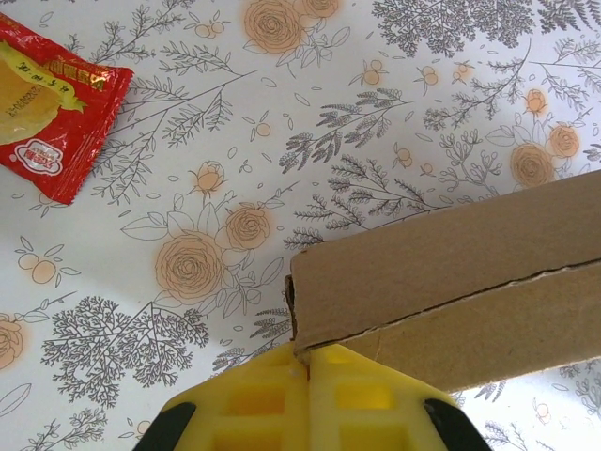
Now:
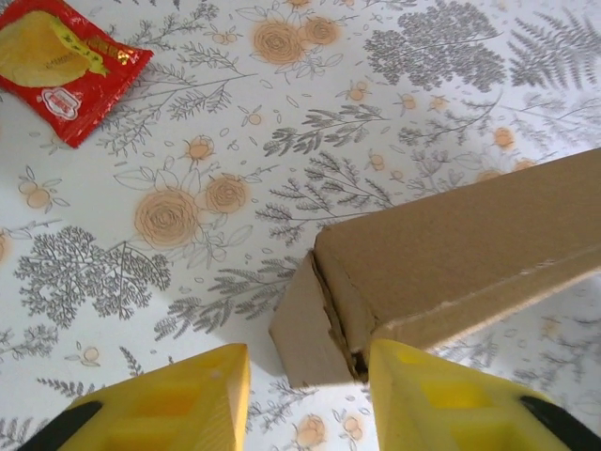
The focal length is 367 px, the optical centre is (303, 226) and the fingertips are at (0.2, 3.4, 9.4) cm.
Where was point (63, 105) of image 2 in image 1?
[43, 160]
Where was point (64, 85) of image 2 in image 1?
[37, 134]
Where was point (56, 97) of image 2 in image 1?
[32, 151]
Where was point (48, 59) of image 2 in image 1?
[9, 103]
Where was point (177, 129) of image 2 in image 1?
[178, 158]
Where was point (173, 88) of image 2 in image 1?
[163, 107]
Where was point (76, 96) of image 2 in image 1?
[55, 144]
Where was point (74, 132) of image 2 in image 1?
[64, 188]
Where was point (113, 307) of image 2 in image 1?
[155, 375]
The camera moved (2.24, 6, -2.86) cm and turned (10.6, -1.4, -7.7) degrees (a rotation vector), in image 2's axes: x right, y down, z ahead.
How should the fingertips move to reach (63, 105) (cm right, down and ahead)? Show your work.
Match in image 1: (43, 160)
Lens distortion: small
Without the rotation = (43, 160) rotated by (-10.6, 1.4, 7.7) degrees = (68, 197)
Parallax in y = 197 - 105 = 92 px
Pixels from centre = 197 - 226 = -29 px
Depth = (focal length * move down - pixels from centre * move ahead) / parallax = (367 * 6 - (-29) * (-2.86)) / 92 = (2202 - 82.94) / 92 = 2119.06 / 92 = 23.0 cm
Right of the camera ≈ -15.3 cm
Down from the camera ≈ -7.6 cm
From the fingertips = (right, down, depth) - fingertips = (-15.3, -7.6, 23.0) - (0.2, 3.4, 9.4) = (-15.5, -11.0, 13.6) cm
Is that point where the fingertips would close? no
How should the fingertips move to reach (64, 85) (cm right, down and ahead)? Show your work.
Match in image 1: (37, 134)
Lens distortion: small
Without the rotation = (37, 134) rotated by (-10.6, 1.4, 7.7) degrees = (69, 172)
Parallax in y = 172 - 85 = 87 px
Pixels from centre = 172 - 226 = -54 px
Depth = (focal length * move down - pixels from centre * move ahead) / parallax = (367 * 6 - (-54) * (-2.86)) / 87 = (2202 - 154.44) / 87 = 2047.56 / 87 = 23.5 cm
Right of the camera ≈ -15.5 cm
Down from the camera ≈ -9.2 cm
From the fingertips = (right, down, depth) - fingertips = (-15.5, -9.2, 23.5) - (0.2, 3.4, 9.4) = (-15.7, -12.6, 14.1) cm
Is that point where the fingertips would close? no
